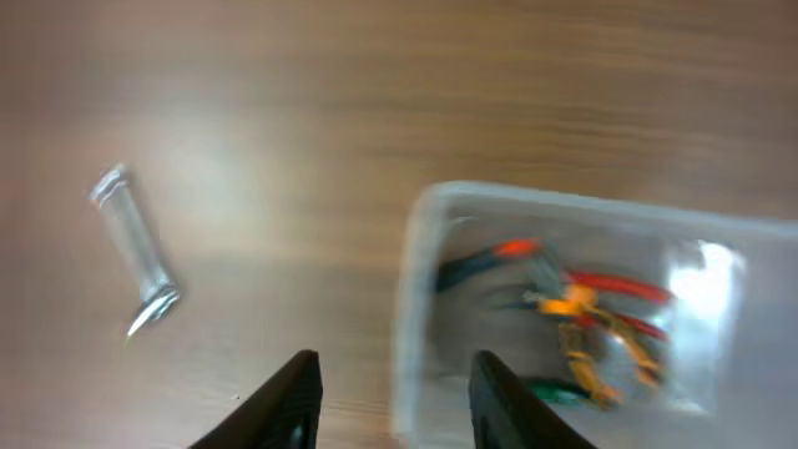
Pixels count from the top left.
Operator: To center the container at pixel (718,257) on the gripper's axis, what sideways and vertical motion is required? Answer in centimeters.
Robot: 29.5 cm to the right, 11.7 cm down.
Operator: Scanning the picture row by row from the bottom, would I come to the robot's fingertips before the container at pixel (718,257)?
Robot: Yes.
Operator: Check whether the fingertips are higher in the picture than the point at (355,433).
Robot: Yes.
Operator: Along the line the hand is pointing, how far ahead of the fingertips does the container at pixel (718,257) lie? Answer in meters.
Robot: 0.250 m.
